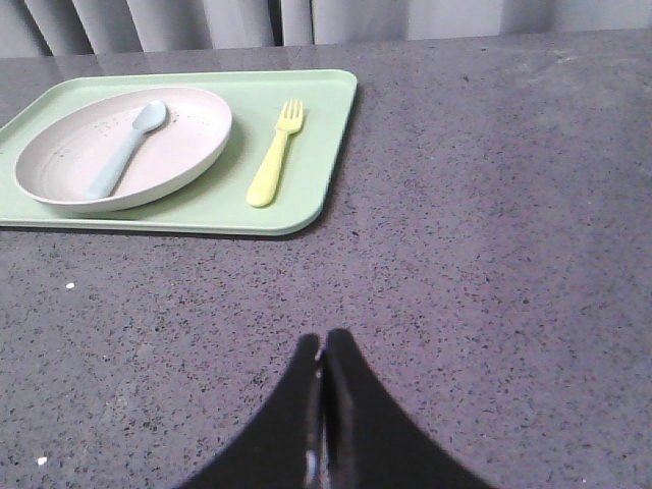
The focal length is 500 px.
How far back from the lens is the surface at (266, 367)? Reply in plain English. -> The surface at (266, 367) sits about 293mm away.
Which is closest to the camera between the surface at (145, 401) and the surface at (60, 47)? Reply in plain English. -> Going with the surface at (145, 401).
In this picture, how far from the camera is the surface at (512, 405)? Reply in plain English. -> Approximately 258mm.
